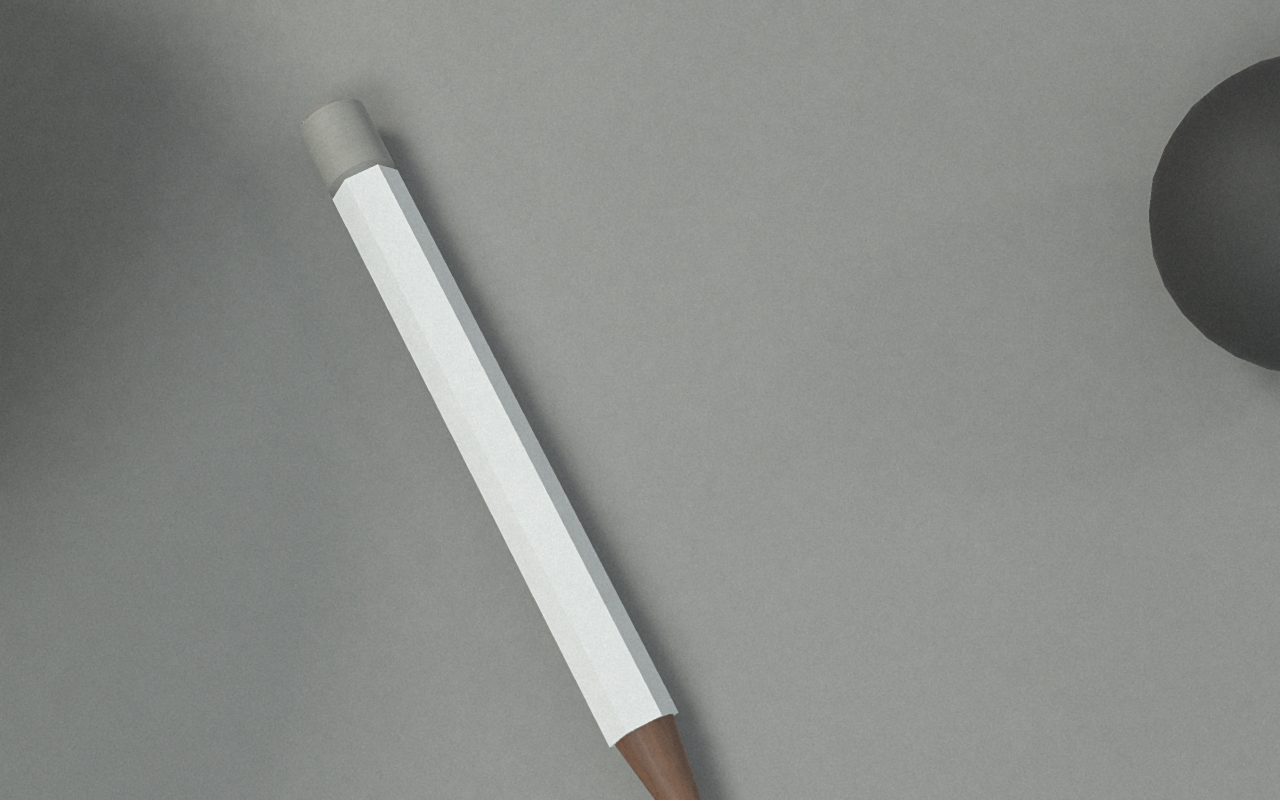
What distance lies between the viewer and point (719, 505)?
0.983ft

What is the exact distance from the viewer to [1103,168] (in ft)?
1.036

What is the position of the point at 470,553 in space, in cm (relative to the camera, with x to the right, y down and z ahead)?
(-2.3, 2.1, 29.7)

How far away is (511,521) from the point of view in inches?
11.44

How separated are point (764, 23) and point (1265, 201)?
0.084 m

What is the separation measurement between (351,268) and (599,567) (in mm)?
58

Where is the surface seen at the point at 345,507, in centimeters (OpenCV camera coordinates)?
(-4.0, 1.5, 29.9)

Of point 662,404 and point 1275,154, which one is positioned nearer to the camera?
point 1275,154

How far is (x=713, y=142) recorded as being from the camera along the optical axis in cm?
31.7

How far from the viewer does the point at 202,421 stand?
0.994 ft

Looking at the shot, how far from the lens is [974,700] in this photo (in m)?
0.292

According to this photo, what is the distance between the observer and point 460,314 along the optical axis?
29.9 cm

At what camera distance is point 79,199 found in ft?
1.027

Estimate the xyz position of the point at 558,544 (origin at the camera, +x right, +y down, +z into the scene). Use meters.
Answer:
(-0.011, 0.019, 0.288)

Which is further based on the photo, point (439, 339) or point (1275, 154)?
point (439, 339)

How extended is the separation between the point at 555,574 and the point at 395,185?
0.061 metres

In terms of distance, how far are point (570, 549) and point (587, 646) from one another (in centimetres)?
1.3

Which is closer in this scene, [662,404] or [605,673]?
[605,673]

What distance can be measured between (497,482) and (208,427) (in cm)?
4.3

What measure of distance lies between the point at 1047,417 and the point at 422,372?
0.285 ft

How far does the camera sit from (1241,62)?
1.054 ft
